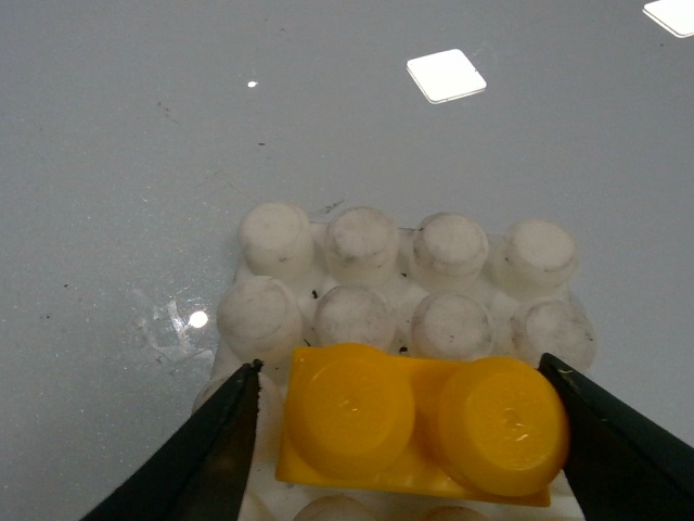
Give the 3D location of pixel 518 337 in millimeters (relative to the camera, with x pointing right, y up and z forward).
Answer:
(53, -22, 134)

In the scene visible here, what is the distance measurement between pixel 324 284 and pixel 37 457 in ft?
0.366

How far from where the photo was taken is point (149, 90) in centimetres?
23.4

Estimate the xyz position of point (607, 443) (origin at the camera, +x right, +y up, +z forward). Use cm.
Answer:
(4.7, -3.2, 7.7)

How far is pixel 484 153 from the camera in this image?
210mm

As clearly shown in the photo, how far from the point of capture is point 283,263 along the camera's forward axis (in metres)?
0.148

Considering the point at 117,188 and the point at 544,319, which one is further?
the point at 117,188

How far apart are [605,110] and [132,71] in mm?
260

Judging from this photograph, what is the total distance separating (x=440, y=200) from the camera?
0.195 meters

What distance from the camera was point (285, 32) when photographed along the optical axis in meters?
0.261

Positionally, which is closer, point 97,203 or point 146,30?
point 97,203

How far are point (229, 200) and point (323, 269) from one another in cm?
7.0

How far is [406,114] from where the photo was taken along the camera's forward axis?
0.224 metres

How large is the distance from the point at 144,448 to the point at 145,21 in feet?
0.832

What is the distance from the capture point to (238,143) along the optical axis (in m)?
0.214

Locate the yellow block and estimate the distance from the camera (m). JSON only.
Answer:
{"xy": [422, 422], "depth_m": 0.090}

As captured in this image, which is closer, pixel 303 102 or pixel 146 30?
pixel 303 102

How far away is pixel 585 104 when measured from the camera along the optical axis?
23.0 cm
